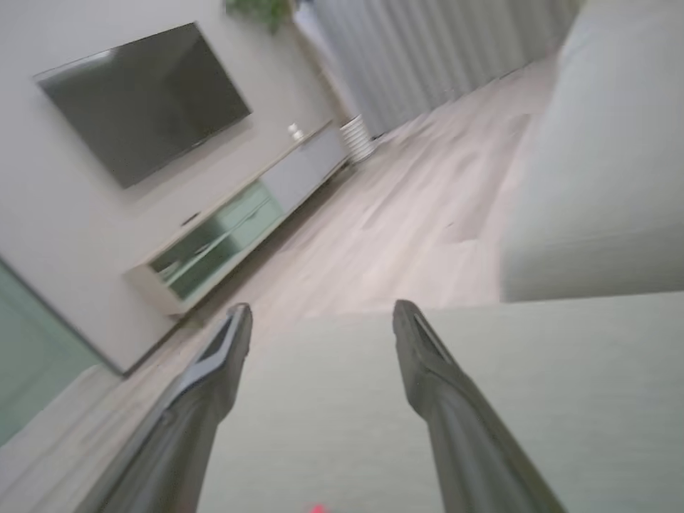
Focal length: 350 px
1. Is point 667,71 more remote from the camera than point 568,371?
yep
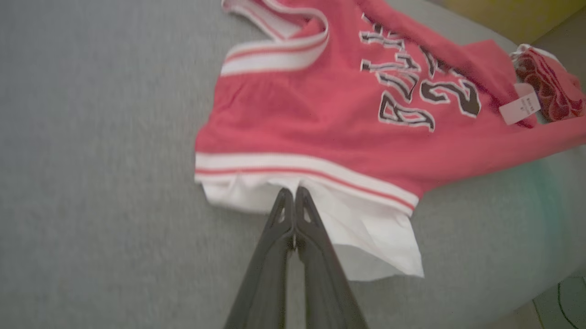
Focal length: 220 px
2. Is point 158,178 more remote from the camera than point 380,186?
nope
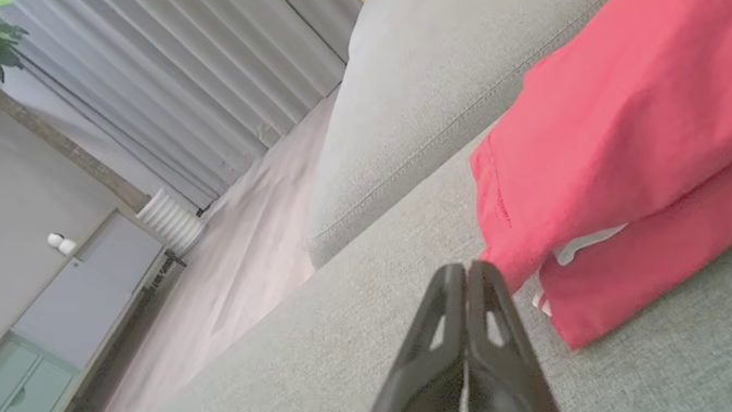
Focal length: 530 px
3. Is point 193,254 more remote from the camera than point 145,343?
yep
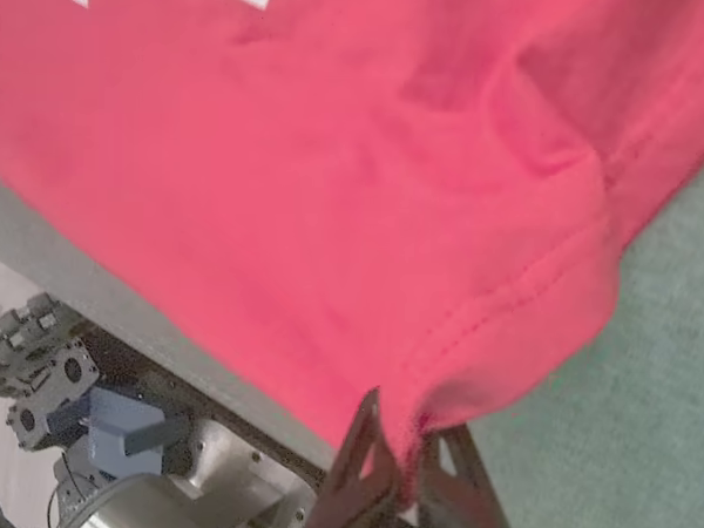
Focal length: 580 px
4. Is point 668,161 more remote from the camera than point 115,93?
nope
